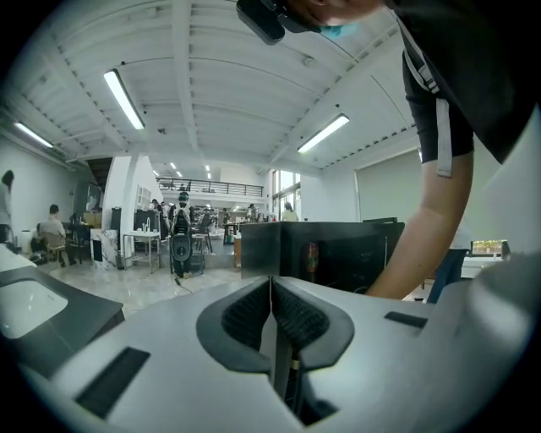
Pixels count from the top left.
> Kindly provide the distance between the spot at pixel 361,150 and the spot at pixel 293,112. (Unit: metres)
2.36 meters
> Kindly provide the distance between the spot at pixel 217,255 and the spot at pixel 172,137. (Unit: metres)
3.16 meters
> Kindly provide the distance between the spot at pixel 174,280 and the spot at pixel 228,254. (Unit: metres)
1.42 meters
